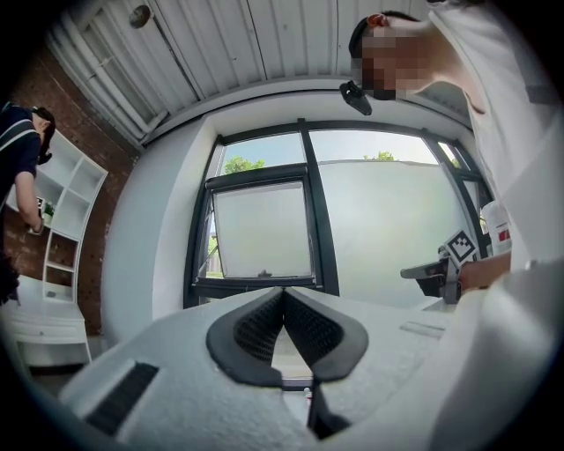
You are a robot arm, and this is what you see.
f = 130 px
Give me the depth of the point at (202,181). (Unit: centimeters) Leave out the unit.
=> 103.3
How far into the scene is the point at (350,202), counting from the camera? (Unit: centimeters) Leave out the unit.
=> 90.3
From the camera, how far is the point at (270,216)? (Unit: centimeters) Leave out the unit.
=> 102.8
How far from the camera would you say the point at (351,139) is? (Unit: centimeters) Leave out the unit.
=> 112.1
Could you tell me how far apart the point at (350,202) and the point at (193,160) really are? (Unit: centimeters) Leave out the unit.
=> 127.5
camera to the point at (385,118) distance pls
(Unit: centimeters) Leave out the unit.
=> 103.5
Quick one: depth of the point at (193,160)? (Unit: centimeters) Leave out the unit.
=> 91.4
